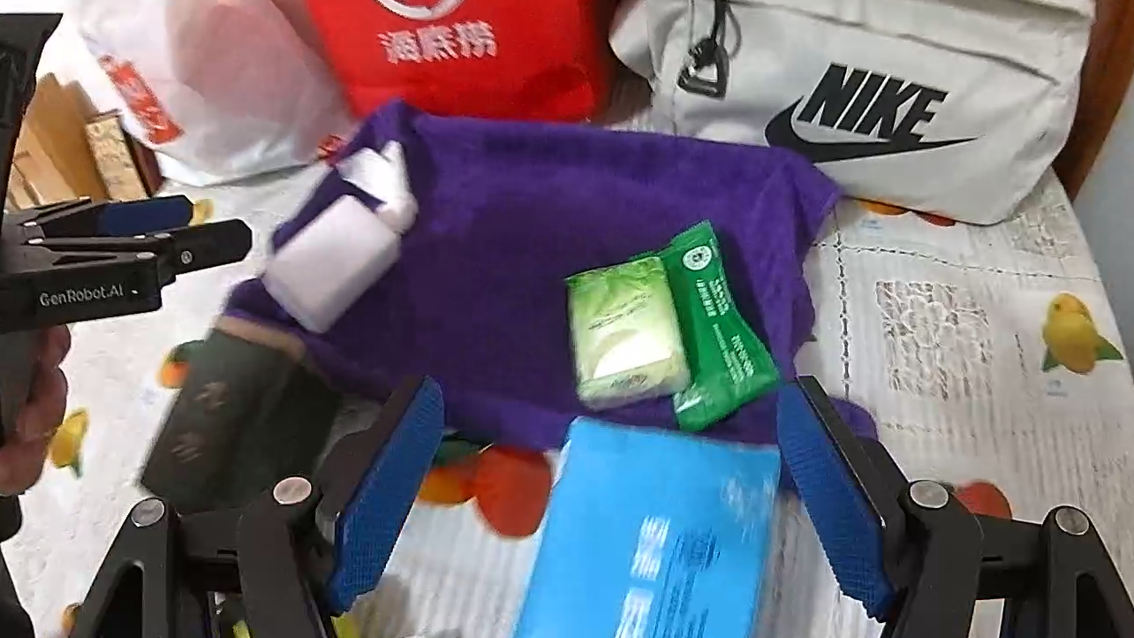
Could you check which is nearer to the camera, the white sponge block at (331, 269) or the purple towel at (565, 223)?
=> the white sponge block
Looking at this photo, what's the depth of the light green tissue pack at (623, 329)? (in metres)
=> 0.269 metres
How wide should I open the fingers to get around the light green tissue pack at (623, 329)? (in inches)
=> 2.2 inches
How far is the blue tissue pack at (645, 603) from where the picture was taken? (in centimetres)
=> 16.2 centimetres
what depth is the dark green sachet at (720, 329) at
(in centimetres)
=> 27.8 centimetres
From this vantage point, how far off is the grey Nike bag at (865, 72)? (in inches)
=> 11.7 inches
